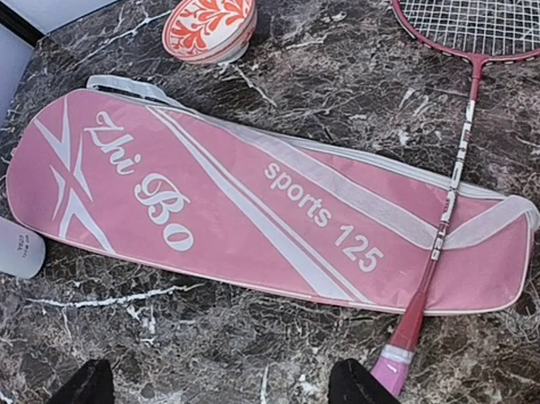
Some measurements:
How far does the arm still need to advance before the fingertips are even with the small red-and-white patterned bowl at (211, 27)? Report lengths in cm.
roughly 42.2 cm
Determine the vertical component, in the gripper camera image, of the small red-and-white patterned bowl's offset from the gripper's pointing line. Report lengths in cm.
6.4 cm up
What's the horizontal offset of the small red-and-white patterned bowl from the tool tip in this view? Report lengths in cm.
1.2 cm left
